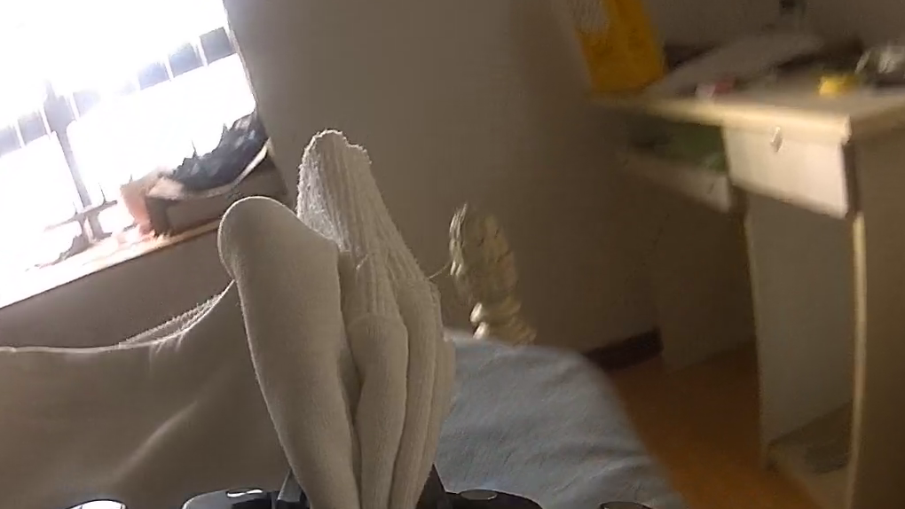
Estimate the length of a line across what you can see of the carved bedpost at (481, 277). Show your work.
Actual span ~ 7.7 cm
Edges: (457, 285), (515, 268)
Apparent span = sqrt((515 - 457)**2 + (285 - 268)**2) = 60 px
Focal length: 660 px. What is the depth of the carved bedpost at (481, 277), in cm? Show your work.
Distance = focal length * actual span / apparent span = 660 * 7.7 / 60 = 84.7 cm
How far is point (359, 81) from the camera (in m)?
1.350
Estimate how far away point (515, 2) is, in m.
1.271
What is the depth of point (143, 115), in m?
2.014
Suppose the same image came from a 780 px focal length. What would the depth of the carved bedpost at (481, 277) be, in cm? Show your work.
Distance = focal length * actual span / apparent span = 780 * 7.7 / 60 = 100.1 cm
